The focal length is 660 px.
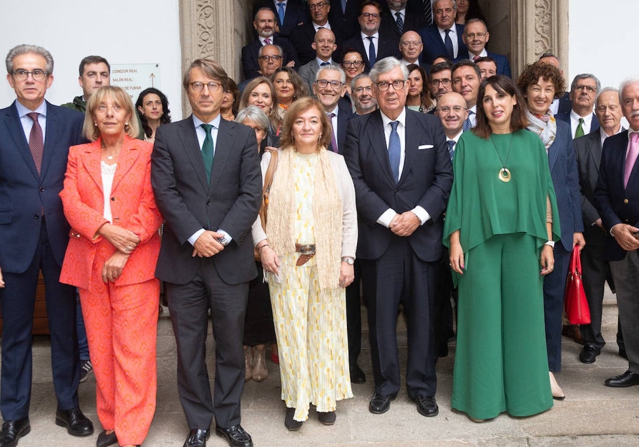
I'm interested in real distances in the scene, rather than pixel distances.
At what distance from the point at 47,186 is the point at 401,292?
2.16 meters

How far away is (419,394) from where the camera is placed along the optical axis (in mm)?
4016

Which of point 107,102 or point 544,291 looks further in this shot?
point 544,291

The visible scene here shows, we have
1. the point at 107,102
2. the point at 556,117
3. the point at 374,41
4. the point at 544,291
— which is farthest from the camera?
the point at 374,41

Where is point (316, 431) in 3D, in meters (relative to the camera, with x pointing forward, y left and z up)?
(3.76, 0.02, -1.18)

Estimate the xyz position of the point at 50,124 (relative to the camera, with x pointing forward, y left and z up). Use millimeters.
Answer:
(3772, 1530, 566)

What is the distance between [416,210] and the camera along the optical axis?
12.7 ft

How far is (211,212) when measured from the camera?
3.47 m

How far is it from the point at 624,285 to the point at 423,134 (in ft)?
5.72

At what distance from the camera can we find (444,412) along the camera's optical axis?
13.0 ft

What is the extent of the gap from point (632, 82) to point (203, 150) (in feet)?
8.77

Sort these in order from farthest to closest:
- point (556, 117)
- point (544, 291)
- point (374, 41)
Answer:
point (374, 41)
point (556, 117)
point (544, 291)

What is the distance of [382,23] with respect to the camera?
6695 mm

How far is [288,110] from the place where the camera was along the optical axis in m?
3.77

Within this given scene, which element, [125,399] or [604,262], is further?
[604,262]

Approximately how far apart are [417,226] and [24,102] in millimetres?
2360

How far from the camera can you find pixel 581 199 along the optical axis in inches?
189

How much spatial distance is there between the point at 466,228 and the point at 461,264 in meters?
0.22

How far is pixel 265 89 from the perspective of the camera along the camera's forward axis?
4.69 meters

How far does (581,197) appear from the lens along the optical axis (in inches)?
186

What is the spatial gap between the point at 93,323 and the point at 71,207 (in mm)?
643

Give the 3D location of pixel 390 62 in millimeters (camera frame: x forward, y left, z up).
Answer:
(3959, -430, 974)
